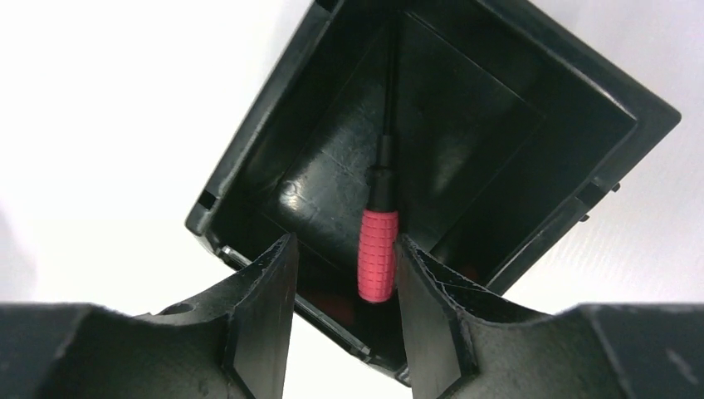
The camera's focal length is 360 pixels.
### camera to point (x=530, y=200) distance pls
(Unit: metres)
0.161 metres

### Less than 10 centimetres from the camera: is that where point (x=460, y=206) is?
no

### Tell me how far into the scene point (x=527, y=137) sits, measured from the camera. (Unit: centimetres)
19.8 centimetres

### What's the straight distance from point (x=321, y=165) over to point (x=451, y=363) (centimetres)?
16.8 centimetres

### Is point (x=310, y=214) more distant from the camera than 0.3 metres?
no

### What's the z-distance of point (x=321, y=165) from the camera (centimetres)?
22.1 centimetres

